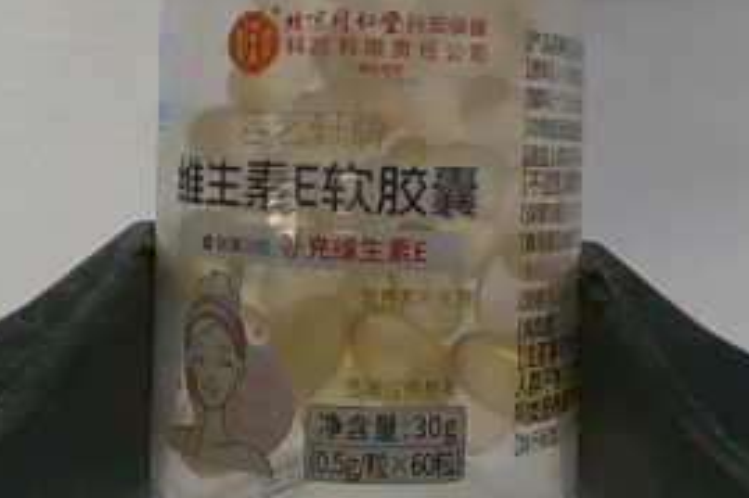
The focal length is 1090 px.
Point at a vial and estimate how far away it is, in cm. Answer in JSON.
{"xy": [371, 59], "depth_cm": 10.8}
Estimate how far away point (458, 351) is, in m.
0.109
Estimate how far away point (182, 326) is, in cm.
11.5
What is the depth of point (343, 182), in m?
0.107
